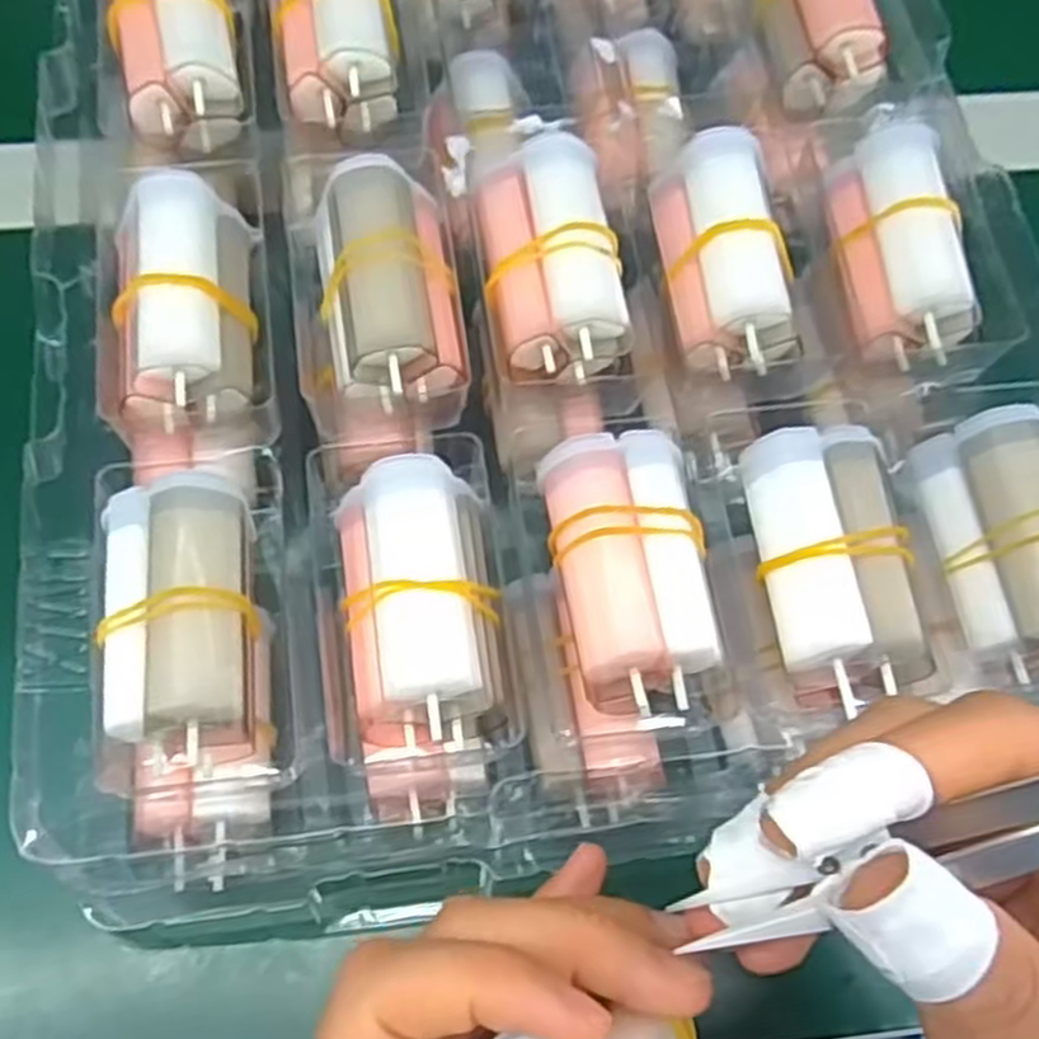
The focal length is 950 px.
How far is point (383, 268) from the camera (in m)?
0.249
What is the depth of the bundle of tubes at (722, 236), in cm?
27.0
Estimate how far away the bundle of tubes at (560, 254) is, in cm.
26.6
